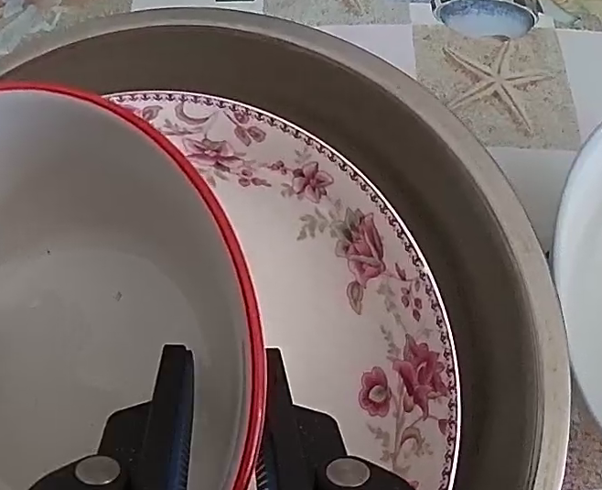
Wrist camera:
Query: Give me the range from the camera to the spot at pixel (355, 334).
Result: 147 millimetres
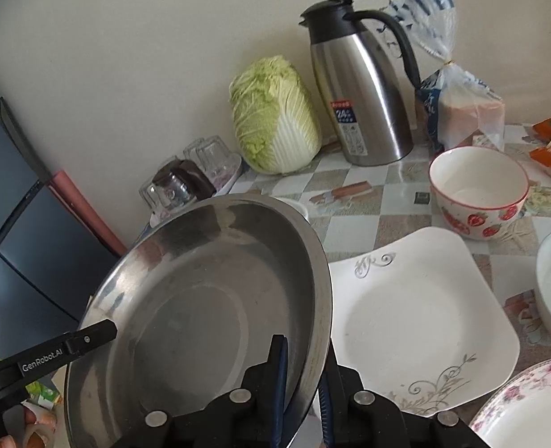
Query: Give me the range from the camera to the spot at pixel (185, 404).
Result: 138 millimetres
